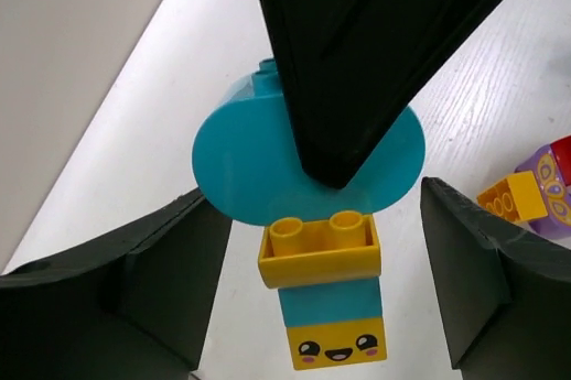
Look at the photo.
Input: Distance between end-effector fingertips and the yellow face brick at x=353, y=342 (centimetres)?
Output: approx. 5.1 centimeters
